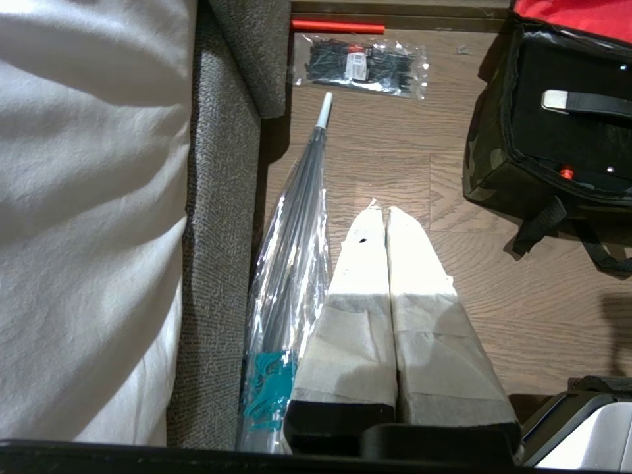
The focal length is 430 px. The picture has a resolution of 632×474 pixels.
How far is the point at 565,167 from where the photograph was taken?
0.53 m

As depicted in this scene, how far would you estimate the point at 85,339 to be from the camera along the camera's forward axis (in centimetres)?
21.8

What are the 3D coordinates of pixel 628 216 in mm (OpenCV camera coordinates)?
(420, -27, 547)

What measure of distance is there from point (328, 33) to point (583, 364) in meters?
0.69

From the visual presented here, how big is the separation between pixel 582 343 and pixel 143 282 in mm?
628

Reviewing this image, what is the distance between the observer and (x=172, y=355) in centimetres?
31.1

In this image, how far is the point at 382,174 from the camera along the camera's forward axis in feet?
2.31

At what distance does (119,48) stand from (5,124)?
0.309 ft

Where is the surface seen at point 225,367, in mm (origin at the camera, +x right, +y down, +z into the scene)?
(-96, 139, 459)

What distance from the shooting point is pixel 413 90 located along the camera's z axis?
0.73 metres

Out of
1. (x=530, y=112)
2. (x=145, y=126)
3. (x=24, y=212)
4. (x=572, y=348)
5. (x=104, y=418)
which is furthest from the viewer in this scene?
(x=572, y=348)

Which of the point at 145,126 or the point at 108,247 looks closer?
the point at 108,247

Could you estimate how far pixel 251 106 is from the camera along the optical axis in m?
0.54

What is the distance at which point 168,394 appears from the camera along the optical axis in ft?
0.99

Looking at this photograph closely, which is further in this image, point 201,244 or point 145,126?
point 201,244

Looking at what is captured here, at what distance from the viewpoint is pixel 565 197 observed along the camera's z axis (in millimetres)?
531

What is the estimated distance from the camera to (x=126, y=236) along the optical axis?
0.27 m

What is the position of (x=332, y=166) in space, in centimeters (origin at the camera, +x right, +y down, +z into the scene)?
(2.8, -11.6, 71.5)

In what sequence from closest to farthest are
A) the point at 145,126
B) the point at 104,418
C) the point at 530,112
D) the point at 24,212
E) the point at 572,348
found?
1. the point at 24,212
2. the point at 104,418
3. the point at 145,126
4. the point at 530,112
5. the point at 572,348

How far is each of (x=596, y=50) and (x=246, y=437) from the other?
0.70 metres

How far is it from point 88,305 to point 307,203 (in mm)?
473

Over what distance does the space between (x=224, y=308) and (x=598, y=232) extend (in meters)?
0.58

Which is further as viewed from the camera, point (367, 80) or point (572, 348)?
point (367, 80)
